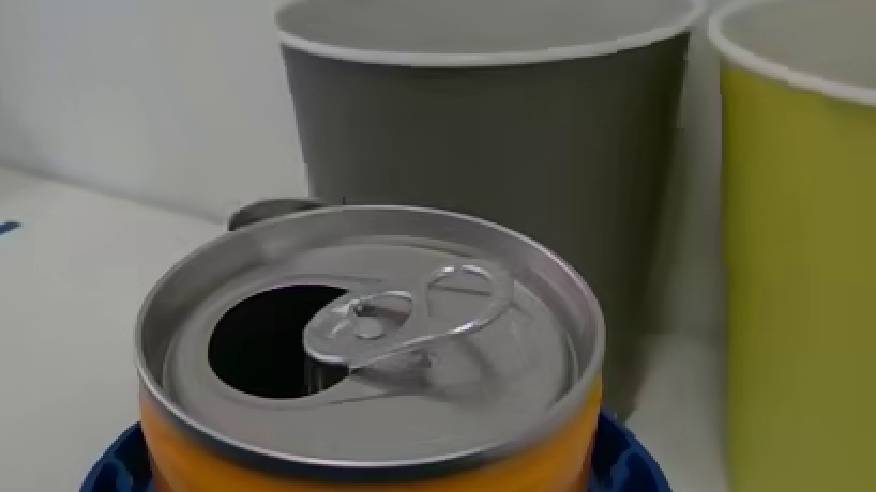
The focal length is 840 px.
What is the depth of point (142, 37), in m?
0.693
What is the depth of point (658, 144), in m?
0.367
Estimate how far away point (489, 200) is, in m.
0.343
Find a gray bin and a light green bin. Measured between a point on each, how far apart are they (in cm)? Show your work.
Gray bin: at (487, 129), depth ≈ 32.7 cm
Light green bin: at (817, 300), depth ≈ 29.3 cm
Gap across the image ≈ 12.7 cm
Depth gap = 32.7 − 29.3 = 3.4 cm
Total distance = √(gap across the image² + depth gap²) = √(12.7² + 3.4²) = 13.1 cm
